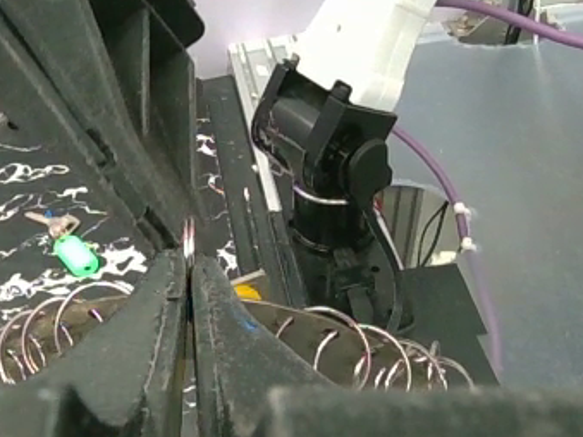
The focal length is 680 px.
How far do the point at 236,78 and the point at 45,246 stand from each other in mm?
279

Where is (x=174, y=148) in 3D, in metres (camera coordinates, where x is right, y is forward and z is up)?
(-0.033, 0.186, 0.020)

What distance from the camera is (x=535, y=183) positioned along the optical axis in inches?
23.36

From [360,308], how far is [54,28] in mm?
368

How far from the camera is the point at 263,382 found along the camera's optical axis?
8.0 cm

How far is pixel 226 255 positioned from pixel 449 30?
394 mm

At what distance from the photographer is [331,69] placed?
430 millimetres

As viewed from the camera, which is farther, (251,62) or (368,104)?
(251,62)

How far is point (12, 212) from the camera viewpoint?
573 millimetres

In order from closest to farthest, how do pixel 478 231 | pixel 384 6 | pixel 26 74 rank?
pixel 26 74, pixel 384 6, pixel 478 231

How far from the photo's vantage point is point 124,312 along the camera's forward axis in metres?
0.103

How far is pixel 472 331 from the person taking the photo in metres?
0.489

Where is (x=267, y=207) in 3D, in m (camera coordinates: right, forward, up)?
(-0.022, 0.581, 0.010)

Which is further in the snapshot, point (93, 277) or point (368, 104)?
point (93, 277)

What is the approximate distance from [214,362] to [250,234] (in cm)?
47.4

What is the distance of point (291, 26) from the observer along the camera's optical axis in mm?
735

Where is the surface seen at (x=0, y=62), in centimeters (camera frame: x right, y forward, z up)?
(-6.8, 14.9, 3.7)

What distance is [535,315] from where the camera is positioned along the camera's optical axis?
0.499 meters

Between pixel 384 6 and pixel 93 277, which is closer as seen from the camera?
pixel 384 6

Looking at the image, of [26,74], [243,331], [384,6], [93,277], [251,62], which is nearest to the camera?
[243,331]

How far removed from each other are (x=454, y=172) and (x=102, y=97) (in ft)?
1.597

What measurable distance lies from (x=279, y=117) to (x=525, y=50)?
392 millimetres

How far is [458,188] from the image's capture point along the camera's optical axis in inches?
23.19
